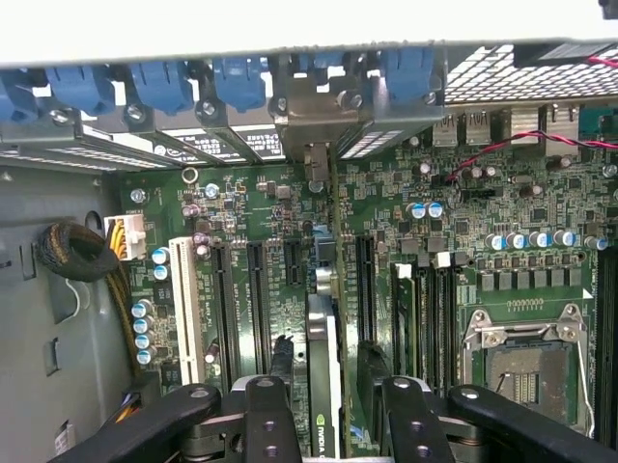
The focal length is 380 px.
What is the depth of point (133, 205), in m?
0.21
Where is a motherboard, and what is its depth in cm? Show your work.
Location: (402, 269)
Opposite edges: (133, 312), (599, 267)
Span in the image = √((599 − 133)² + (312 − 267)²) = 468 px
Physical span ≈ 27.3 cm
Distance = focal length × physical span ÷ span in the image = 380 × 27.3 ÷ 468 = 22.2 cm
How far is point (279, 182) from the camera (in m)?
0.21
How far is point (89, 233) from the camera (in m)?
0.18
